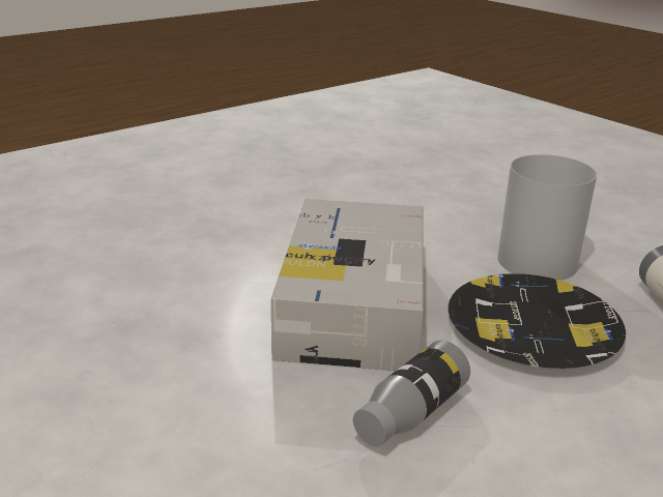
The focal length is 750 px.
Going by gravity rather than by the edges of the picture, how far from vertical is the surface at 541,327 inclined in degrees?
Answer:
90
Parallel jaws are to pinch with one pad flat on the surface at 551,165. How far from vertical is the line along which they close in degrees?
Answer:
90
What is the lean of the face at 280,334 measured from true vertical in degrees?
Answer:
0
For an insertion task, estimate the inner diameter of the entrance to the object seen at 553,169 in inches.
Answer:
3.3
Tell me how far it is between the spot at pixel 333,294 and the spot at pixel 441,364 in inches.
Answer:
4.3
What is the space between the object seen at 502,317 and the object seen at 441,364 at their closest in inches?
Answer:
1.9
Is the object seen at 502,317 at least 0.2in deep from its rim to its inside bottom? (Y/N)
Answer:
Y
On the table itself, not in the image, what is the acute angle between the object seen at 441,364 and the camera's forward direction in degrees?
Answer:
40
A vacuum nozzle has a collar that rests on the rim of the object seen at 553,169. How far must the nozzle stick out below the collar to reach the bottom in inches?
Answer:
4.0
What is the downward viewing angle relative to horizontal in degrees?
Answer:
28
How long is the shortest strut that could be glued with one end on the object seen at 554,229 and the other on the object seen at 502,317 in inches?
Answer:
0.4
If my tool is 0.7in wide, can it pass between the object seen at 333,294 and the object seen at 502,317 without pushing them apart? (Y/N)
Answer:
Y
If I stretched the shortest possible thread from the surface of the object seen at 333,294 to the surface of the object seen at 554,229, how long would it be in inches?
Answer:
3.4
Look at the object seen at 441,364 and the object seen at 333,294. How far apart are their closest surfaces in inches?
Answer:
0.2
